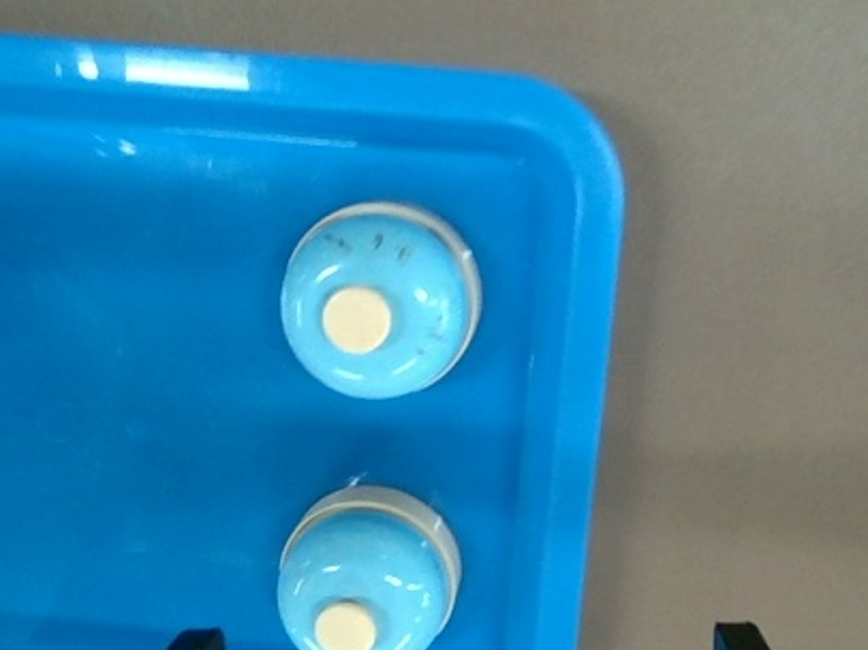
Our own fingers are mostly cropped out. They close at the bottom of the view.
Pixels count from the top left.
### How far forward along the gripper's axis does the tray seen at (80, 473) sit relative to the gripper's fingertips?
Close to 5.6 inches.

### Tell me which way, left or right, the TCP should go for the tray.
The answer is left.

